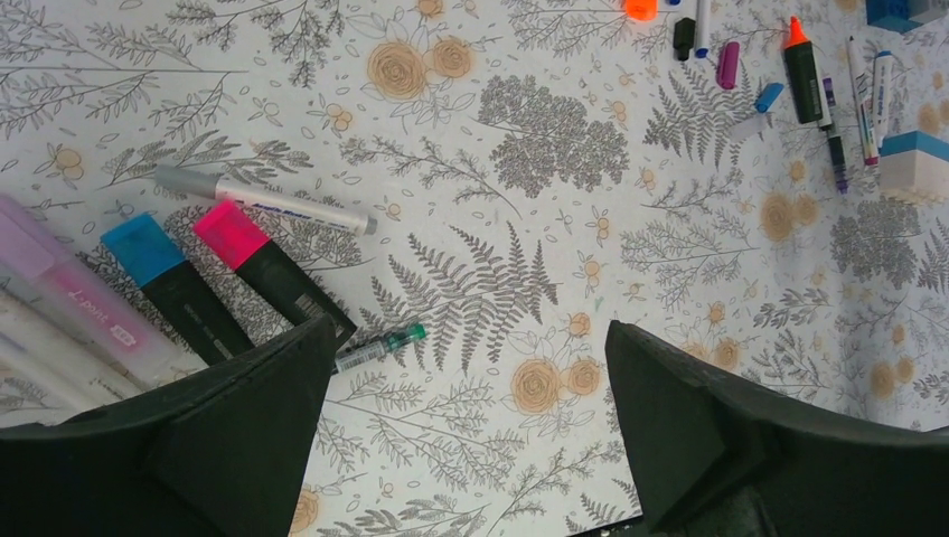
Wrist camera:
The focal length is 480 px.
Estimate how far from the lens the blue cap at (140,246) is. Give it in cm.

About 25.0cm

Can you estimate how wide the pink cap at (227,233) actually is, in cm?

About 3.3cm

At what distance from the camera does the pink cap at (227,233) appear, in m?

About 0.264m

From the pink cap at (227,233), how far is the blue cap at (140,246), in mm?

About 42mm

